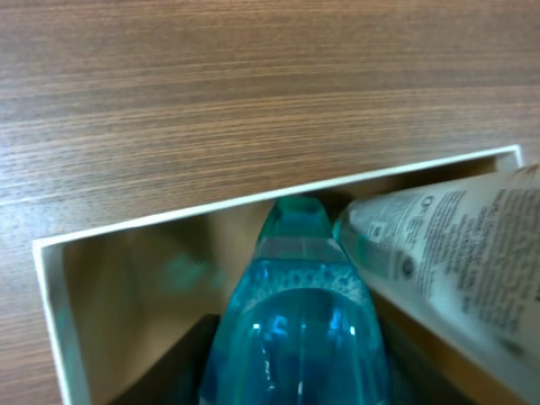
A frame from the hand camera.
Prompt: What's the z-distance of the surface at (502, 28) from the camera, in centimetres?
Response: 25.4

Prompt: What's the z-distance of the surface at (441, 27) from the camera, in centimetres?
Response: 24.9

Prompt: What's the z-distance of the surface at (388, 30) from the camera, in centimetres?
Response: 24.5

